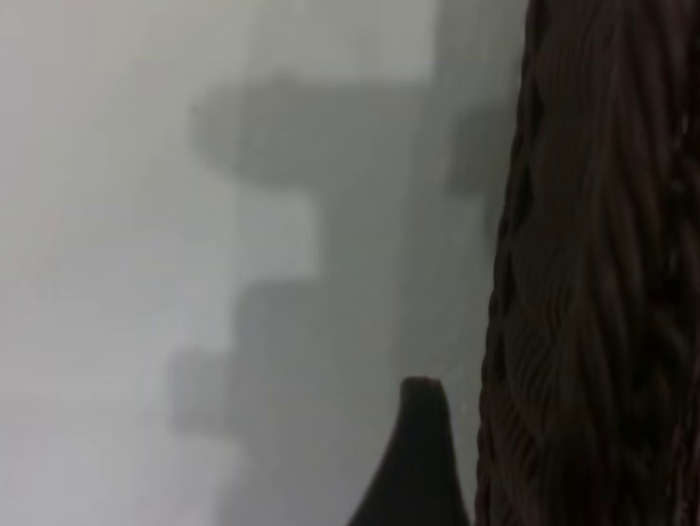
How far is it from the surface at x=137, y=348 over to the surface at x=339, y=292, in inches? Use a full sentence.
The vector from the surface at x=137, y=348 to the surface at x=339, y=292 has a length of 2.4 in.

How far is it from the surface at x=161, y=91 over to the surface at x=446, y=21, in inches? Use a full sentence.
The vector from the surface at x=161, y=91 to the surface at x=446, y=21 has a length of 3.3 in.

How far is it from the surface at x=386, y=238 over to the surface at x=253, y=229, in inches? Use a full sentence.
The vector from the surface at x=386, y=238 to the surface at x=253, y=229 has a length of 1.6 in.

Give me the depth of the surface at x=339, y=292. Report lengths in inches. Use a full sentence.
In this image, the depth of the surface at x=339, y=292 is roughly 8.2 in.

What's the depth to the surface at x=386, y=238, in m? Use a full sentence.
Along the camera's viewing axis, the surface at x=386, y=238 is 0.207 m out.

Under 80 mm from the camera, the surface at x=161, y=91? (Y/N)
N

